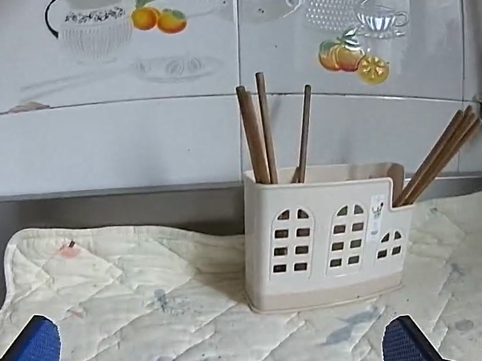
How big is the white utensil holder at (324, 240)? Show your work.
Actual size ≈ 15.4 cm
Edges: (325, 166), (332, 303)
Apparent size = √((332 − 325)² + (303 − 166)²) = 137 px
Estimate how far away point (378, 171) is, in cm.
46.1
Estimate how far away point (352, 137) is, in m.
0.502
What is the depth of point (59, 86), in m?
0.446
